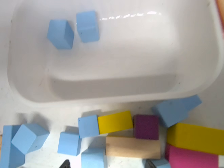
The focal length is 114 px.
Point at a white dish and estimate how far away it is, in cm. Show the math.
Position in the image: (16, 84)
Edges: (8, 53), (223, 53)
Size in the image = 223 - 8 = 215 px
True size ≈ 24.4 cm
Distance from the camera = focal length × true size / size in the image = 114 × 24.4 / 215 = 12.9 cm
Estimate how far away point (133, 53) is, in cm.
19.2
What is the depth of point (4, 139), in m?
0.168
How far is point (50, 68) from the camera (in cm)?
20.4
